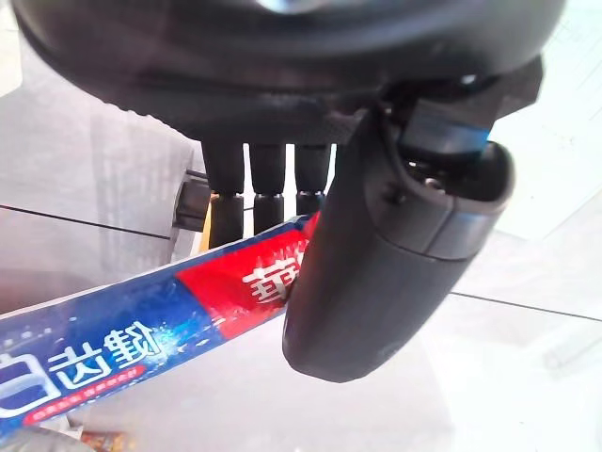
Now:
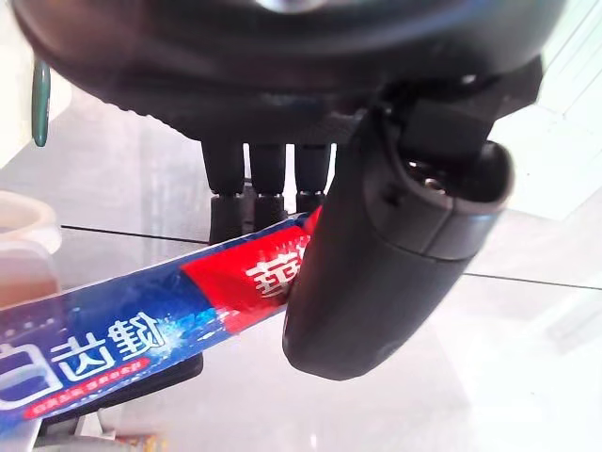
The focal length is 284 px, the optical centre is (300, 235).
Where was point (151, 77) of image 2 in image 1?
on the gripper
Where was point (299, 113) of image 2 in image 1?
on the gripper
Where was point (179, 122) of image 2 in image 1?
on the gripper
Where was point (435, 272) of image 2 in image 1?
on the gripper
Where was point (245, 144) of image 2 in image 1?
on the gripper
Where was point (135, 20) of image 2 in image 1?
on the gripper
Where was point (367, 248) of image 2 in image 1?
on the gripper
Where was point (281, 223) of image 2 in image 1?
on the gripper
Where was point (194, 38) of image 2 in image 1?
on the gripper
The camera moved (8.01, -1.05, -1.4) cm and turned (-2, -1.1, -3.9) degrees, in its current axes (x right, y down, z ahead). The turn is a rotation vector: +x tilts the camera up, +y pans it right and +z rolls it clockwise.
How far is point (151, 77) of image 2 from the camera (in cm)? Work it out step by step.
Match in image 1: it moves with the camera, so can't triangulate
Estimated depth ≈ 4.5 cm
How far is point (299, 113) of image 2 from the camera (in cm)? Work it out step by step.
Match in image 1: it moves with the camera, so can't triangulate
Estimated depth ≈ 5.8 cm
